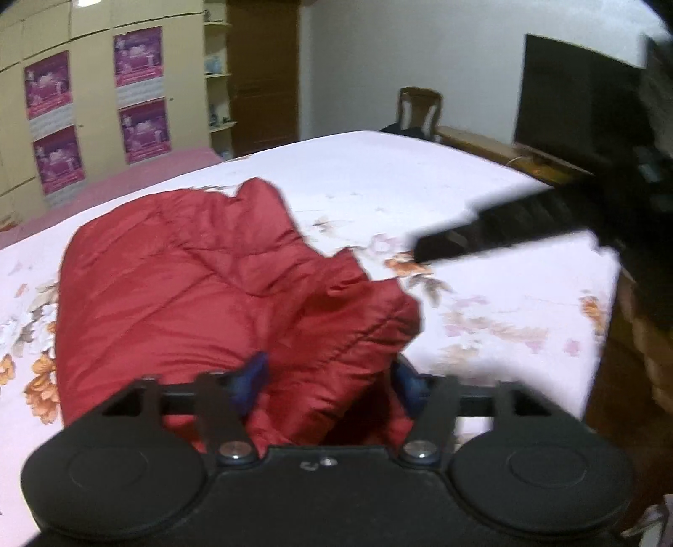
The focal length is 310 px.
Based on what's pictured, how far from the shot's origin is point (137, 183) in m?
1.424

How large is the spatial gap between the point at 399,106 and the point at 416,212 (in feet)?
7.177

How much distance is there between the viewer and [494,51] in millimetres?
1393

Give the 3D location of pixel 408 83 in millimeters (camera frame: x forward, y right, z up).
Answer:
(2062, 618, 1608)

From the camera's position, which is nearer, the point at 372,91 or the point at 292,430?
the point at 292,430

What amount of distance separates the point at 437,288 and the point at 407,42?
2.496 meters

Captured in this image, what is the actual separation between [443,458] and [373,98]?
291.4cm

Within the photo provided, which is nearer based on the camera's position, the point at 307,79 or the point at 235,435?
the point at 235,435

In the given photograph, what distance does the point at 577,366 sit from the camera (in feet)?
0.755

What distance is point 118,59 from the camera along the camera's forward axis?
1409mm

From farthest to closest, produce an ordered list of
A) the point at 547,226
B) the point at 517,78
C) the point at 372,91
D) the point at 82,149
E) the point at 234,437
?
the point at 372,91 > the point at 82,149 > the point at 517,78 > the point at 547,226 > the point at 234,437

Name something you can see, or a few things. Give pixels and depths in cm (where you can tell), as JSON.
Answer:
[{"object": "bed", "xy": [484, 319], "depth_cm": 28.8}, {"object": "red quilted jacket", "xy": [201, 304]}]

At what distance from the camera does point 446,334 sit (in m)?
0.272

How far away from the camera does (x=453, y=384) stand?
9.4cm

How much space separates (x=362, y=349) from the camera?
0.123 meters

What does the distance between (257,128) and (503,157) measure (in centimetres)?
247.6

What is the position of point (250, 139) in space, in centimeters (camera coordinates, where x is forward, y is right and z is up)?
(292.2, -83.8, 150.7)

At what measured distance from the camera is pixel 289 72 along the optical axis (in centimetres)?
276.6
